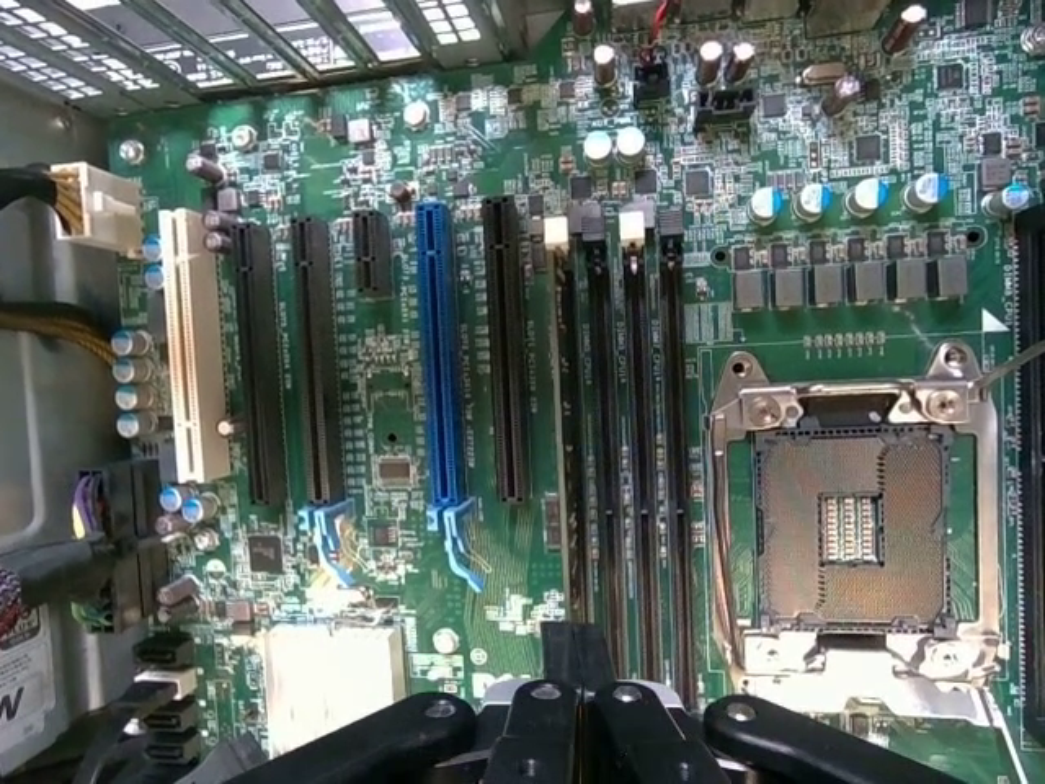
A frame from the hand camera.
- How wide do my fingers need to spread to hold the bare processor socket @ 848,516 in centimeters? Answer in a sentence.
- In reality, the bare processor socket @ 848,516 is 7.6 cm wide.
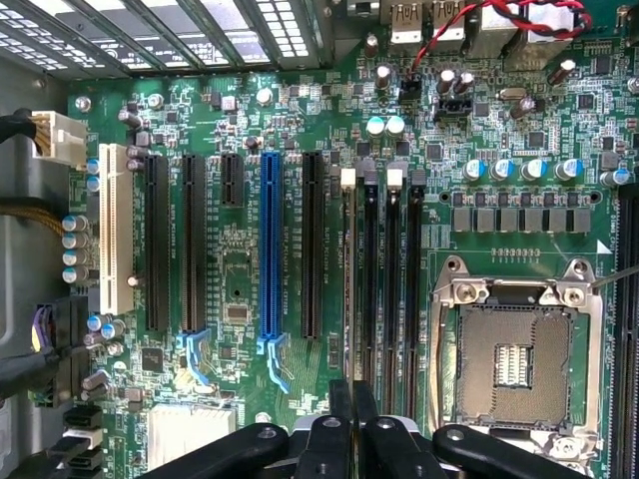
- How wide do my fingers need to spread to hold the empty processor socket @ 513,350 in centimeters? Answer in a sentence.
- In reality, the empty processor socket @ 513,350 is 4.8 cm wide.
